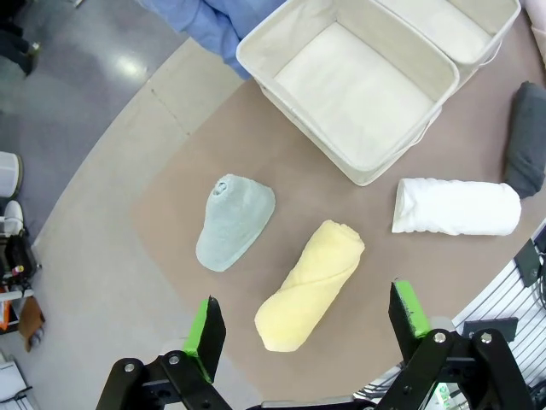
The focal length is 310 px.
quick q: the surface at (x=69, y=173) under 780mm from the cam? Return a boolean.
false
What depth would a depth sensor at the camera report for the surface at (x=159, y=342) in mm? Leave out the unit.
1611
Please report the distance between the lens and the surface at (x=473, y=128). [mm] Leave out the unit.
462
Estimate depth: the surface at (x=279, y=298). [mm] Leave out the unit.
485
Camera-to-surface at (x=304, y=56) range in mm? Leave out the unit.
540
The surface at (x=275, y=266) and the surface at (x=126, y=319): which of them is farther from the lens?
surface at (x=126, y=319)
